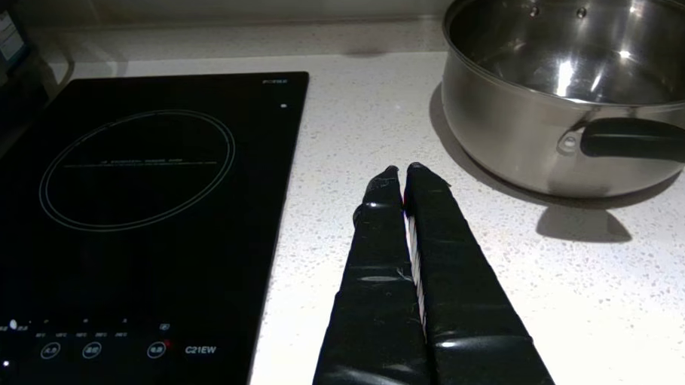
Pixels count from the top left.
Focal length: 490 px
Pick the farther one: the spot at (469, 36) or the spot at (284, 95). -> spot at (284, 95)
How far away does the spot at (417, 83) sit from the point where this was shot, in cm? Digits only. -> 49.3
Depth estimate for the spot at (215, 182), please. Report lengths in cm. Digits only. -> 41.9
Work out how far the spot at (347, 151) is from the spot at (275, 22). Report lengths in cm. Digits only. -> 26.3
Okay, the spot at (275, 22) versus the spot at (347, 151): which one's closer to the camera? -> spot at (347, 151)
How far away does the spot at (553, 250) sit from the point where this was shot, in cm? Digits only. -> 33.6
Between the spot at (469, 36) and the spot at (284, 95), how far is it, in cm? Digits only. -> 19.0
